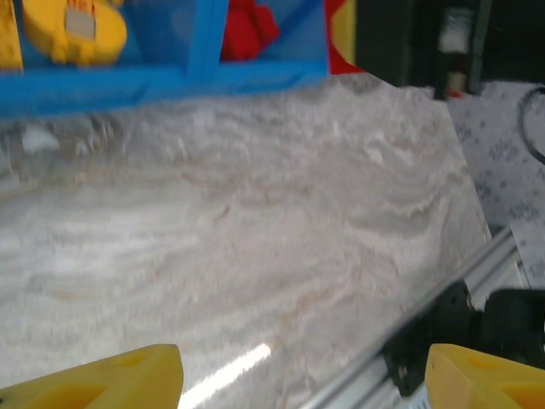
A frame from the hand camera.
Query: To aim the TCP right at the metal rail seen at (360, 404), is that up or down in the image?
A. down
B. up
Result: A
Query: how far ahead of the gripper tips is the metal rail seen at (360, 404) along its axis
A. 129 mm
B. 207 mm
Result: B
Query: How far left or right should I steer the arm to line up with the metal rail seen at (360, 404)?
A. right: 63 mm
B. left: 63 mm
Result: A
